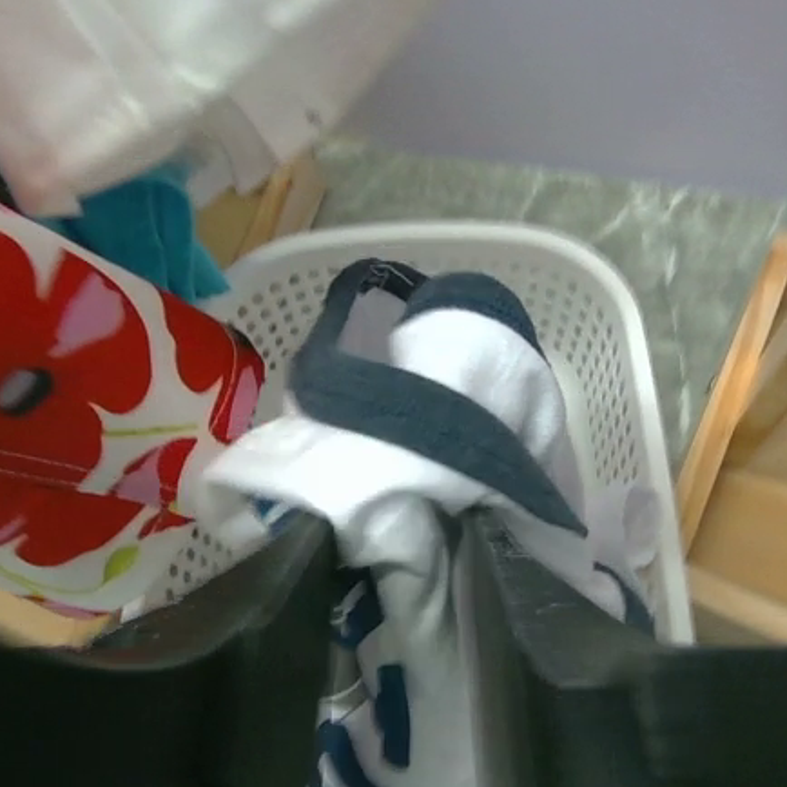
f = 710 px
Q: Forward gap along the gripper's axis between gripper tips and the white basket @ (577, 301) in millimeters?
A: 226
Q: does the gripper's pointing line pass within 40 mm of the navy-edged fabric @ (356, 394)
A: Yes
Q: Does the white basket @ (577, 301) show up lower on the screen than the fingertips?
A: No
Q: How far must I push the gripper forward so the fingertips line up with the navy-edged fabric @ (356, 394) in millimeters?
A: 10
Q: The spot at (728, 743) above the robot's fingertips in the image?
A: No
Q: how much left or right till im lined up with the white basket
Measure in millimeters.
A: 84 right
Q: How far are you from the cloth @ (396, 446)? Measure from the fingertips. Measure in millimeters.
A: 22
